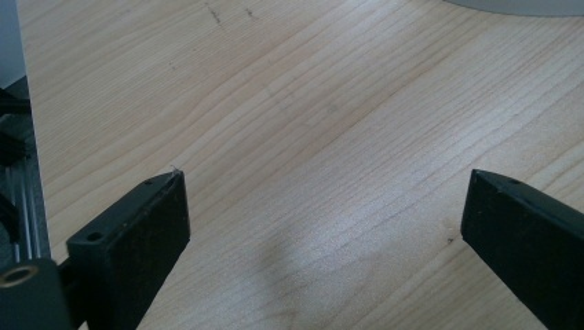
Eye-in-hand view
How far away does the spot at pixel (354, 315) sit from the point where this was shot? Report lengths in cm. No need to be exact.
12 cm
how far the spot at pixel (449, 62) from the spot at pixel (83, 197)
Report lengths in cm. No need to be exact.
22 cm
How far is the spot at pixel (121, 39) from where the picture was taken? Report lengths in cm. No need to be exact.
23 cm
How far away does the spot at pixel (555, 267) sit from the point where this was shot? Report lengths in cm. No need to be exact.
6 cm
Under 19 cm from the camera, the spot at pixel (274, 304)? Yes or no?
yes
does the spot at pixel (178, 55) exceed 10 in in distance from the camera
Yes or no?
no
